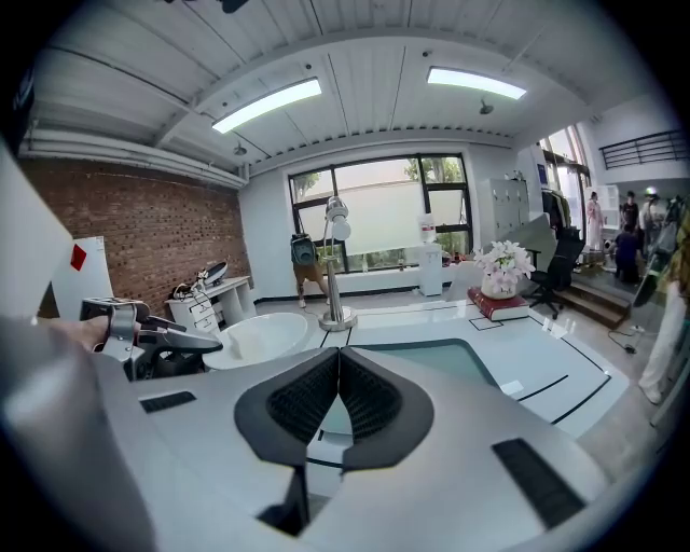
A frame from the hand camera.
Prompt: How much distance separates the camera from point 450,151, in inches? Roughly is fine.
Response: About 93in.

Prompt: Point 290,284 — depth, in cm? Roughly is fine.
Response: Maybe 318cm.

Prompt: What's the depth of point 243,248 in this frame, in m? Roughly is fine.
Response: 3.07m from the camera.

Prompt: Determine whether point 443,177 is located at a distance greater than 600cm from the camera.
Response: No.

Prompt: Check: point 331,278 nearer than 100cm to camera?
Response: Yes.

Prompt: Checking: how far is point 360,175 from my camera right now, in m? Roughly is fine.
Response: Approximately 2.84m.

